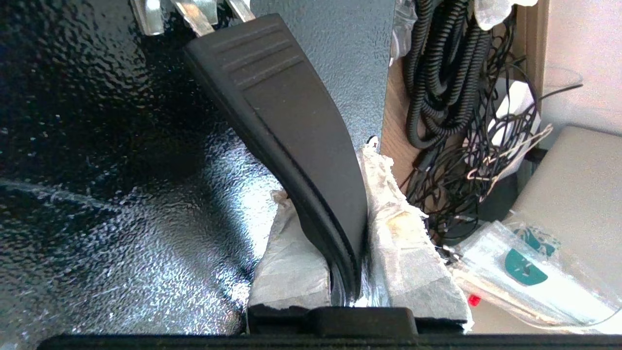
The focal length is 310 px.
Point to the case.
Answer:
[161,234]

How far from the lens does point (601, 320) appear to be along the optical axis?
0.62m

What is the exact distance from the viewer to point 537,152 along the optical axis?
96.5 centimetres

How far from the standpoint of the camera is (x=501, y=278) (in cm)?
67.3
